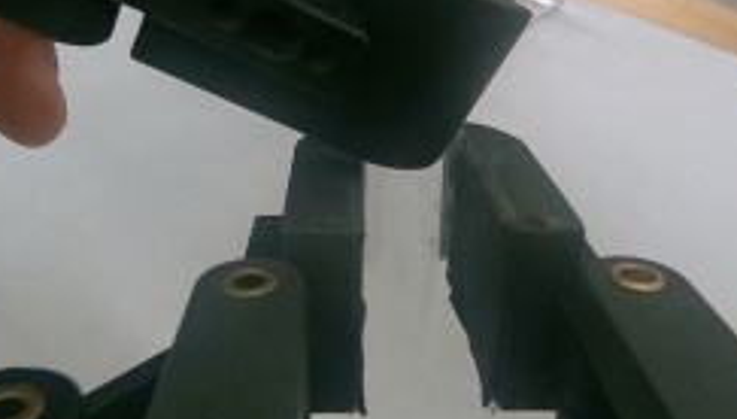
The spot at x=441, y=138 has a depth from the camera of 9.0 cm.
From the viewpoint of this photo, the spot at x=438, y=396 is 19.3 cm away.
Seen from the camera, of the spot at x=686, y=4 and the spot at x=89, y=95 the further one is the spot at x=686, y=4.
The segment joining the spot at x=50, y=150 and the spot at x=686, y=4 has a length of 38.3 cm.
